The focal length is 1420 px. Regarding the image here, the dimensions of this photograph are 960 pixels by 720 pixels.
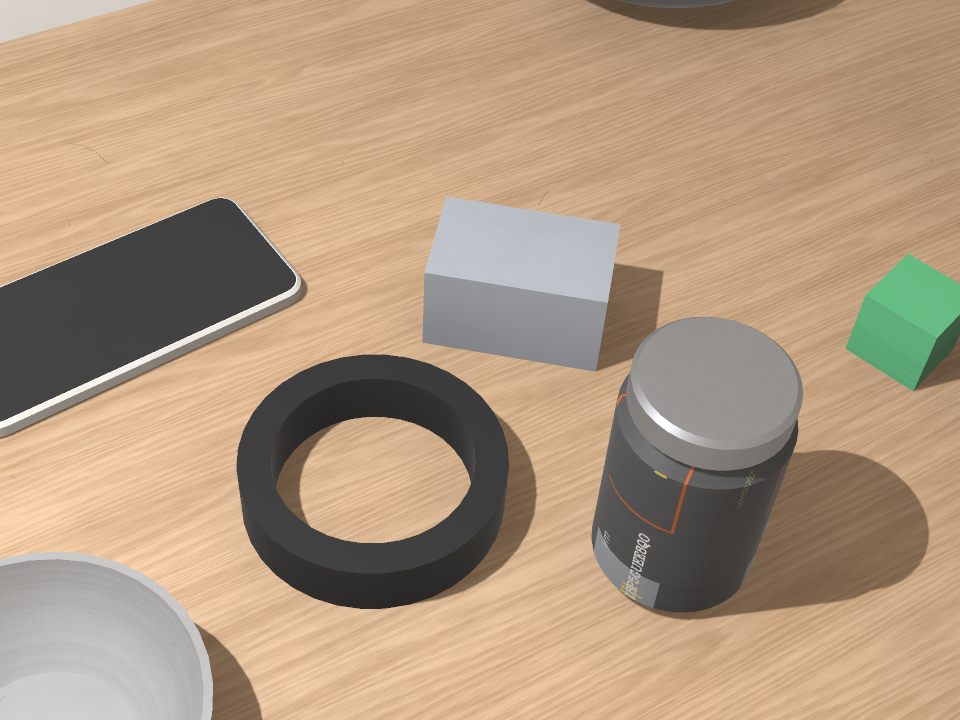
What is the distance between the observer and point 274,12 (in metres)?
0.74

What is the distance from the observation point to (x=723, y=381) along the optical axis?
45.7cm

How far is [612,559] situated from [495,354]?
12.0 centimetres

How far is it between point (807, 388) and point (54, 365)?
30.8 cm

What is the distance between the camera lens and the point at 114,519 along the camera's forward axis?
1.749 ft

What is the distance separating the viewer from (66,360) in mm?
571

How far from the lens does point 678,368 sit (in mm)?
460

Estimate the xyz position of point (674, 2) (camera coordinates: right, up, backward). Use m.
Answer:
(0.098, 0.181, -0.716)

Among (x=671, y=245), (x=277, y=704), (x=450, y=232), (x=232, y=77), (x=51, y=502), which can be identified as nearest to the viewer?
(x=277, y=704)

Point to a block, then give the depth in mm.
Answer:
(519, 283), 564 mm

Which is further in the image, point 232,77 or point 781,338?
point 232,77

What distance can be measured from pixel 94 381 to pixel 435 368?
13.7cm

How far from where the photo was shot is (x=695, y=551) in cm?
48.1

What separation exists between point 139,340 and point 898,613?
1.036 feet

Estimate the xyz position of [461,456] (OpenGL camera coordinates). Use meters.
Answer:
(-0.007, -0.038, -0.558)

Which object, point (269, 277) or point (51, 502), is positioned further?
point (269, 277)

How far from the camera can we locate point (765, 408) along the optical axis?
45.1cm

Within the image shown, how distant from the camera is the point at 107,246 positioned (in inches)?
24.17
